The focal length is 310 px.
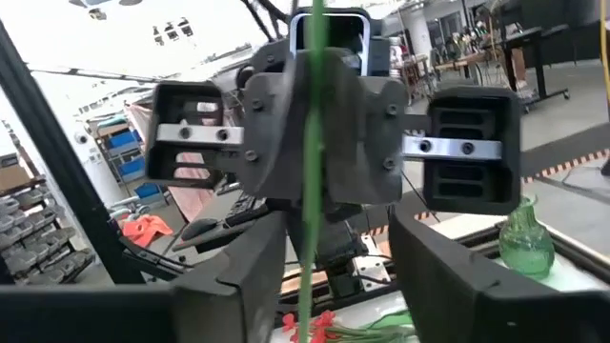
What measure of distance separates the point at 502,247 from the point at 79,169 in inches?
27.32

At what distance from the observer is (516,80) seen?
4.182 metres

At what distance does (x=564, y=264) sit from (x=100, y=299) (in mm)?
641

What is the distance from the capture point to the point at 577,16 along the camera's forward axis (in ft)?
14.482

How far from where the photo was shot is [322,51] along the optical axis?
8.4 cm

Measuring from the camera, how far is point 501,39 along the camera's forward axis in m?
4.074

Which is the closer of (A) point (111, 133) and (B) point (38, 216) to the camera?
(B) point (38, 216)

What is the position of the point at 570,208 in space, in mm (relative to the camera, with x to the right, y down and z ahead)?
(1682, 224, 1945)

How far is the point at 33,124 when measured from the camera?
0.453m

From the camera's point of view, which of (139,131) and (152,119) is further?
(139,131)

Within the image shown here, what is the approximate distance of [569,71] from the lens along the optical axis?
472.7 centimetres

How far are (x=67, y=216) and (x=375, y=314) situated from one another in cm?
435.9

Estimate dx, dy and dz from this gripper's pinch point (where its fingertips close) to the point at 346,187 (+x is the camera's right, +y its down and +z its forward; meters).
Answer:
(0.005, -0.013, 0.016)

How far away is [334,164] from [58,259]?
14.985 feet

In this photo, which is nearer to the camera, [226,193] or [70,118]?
[226,193]

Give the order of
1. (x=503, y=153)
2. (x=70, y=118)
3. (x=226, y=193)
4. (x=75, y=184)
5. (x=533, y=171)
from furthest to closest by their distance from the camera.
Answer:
(x=70, y=118)
(x=533, y=171)
(x=226, y=193)
(x=75, y=184)
(x=503, y=153)

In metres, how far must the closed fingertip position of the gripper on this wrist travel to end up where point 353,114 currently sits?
0.039

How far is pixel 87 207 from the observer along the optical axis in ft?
1.609

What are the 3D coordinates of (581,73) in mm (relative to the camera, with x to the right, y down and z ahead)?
(4236, -1545, 4695)

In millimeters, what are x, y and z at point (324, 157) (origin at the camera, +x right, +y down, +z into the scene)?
(6, -5, 107)

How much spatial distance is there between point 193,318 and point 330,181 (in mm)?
85

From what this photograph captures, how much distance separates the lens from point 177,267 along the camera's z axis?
0.545 meters

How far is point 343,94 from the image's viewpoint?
0.095 meters

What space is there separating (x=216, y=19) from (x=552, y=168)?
4.159m

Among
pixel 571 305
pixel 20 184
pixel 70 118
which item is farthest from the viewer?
pixel 70 118

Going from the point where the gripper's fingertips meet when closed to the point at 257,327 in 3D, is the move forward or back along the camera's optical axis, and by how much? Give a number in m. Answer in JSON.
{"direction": "back", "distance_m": 0.037}

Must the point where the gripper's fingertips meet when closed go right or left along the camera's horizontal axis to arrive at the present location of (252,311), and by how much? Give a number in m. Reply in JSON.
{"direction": "left", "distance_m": 0.023}
